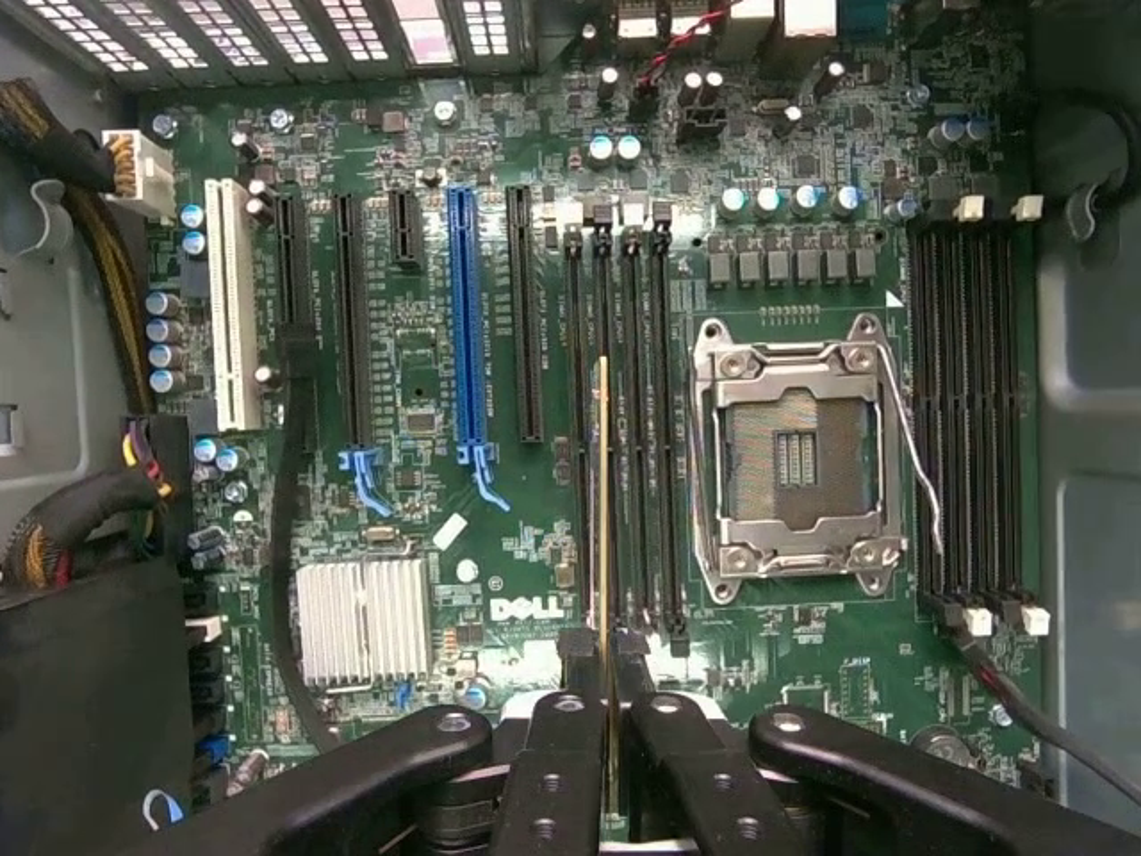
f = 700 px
If the robot clears objects from left to right in the image, which does it pick first, the silver heatsink or the CPU socket? The silver heatsink.
If the silver heatsink drifted to the left in the image, would it gain clearance from the CPU socket? Yes.
